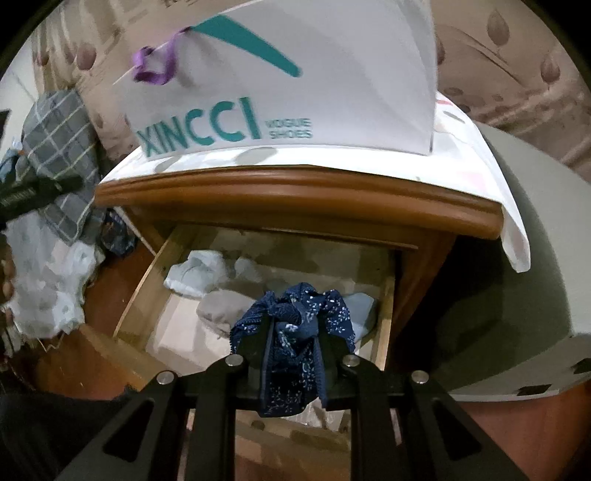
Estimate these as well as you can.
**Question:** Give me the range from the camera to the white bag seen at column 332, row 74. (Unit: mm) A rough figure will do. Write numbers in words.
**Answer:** one hundred millimetres

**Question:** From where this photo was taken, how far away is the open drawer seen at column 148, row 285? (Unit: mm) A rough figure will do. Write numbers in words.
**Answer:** three hundred sixteen millimetres

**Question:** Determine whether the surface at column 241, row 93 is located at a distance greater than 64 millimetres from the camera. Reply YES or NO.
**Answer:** YES

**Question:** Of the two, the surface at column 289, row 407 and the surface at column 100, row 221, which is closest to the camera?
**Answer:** the surface at column 289, row 407

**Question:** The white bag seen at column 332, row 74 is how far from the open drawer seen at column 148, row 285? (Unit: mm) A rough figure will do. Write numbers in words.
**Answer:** three hundred seventy millimetres

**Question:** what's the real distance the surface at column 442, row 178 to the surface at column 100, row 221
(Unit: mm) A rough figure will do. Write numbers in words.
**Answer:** one thousand fifty-nine millimetres

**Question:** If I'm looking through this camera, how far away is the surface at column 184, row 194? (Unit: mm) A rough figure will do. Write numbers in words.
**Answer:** one hundred sixty-eight millimetres

